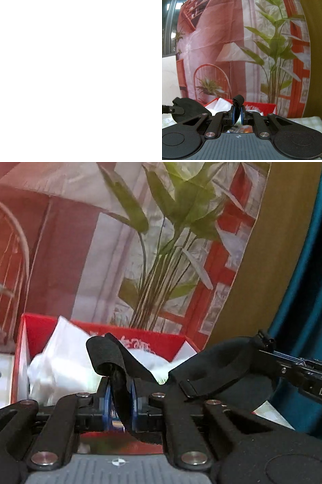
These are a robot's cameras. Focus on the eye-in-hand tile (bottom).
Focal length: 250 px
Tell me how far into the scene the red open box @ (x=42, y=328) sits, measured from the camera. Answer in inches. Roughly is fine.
Somewhere near 14 inches.
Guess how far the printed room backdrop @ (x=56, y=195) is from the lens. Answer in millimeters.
Roughly 410 millimeters from the viewpoint.
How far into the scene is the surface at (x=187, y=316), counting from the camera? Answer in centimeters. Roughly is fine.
Around 64 centimeters.
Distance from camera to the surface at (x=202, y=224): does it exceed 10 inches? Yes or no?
Yes.
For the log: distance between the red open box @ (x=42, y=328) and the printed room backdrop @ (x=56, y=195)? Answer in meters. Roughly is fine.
Roughly 0.26 meters.
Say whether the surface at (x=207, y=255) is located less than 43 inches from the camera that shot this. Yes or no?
Yes.
